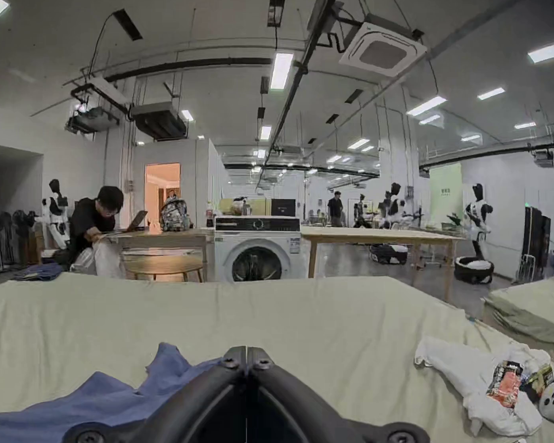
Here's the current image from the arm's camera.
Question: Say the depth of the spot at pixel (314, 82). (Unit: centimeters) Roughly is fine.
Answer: It's about 663 cm away.

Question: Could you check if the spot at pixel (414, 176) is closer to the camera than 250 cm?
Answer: no

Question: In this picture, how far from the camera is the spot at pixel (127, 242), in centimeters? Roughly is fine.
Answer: 148 cm, roughly.

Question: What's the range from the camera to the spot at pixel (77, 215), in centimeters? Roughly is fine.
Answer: I'd estimate 132 cm.

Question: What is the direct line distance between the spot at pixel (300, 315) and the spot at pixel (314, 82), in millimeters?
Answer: Roughly 7834 mm in a straight line.

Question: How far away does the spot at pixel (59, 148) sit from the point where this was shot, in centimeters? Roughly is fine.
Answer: The depth is 345 cm.

